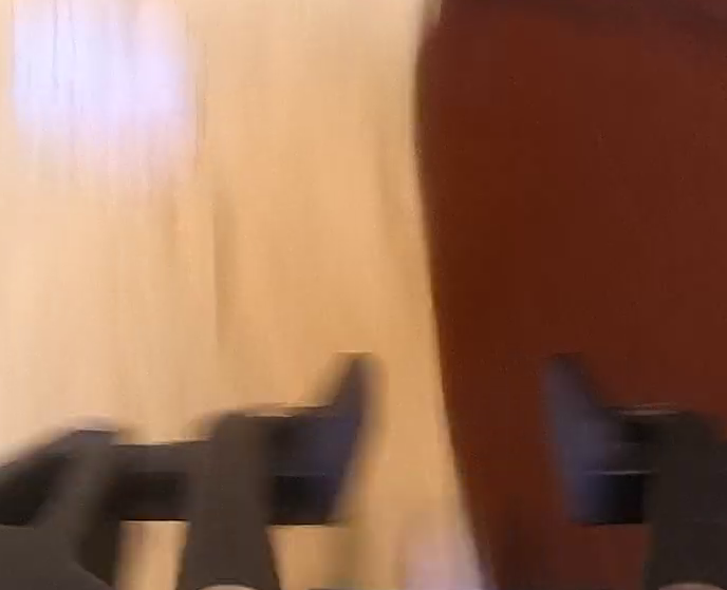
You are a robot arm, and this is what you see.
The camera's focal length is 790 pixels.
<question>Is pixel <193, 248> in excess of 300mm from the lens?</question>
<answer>Nope</answer>
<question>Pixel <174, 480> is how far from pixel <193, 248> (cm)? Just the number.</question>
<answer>14.8</answer>
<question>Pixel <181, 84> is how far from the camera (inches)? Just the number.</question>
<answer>10.3</answer>
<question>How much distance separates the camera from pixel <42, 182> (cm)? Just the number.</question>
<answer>23.0</answer>
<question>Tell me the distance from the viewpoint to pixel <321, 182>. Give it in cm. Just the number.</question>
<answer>25.9</answer>
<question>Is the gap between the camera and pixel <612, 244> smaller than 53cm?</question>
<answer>Yep</answer>
